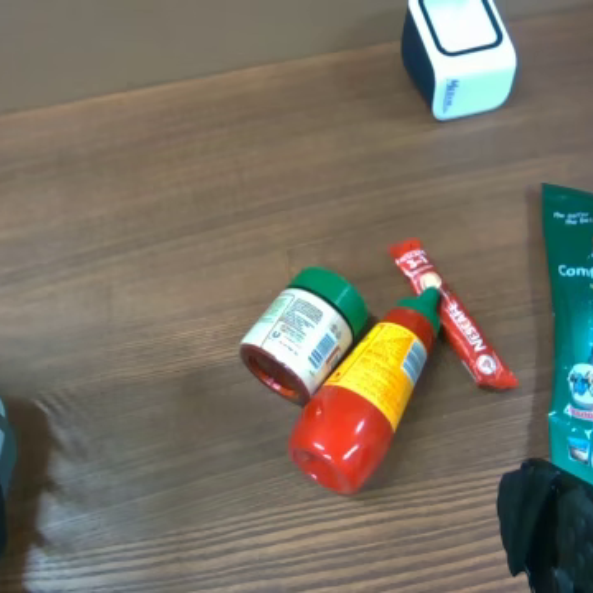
Tell me which way the red sachet should move sideways to be centred in the frame. Format: JSON
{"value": "left"}
Is the green lid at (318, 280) farther left than the robot hand? Format: JSON
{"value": false}
To drag the green lid across to the red sachet, does it go up or down in the image? Format: JSON
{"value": "down"}
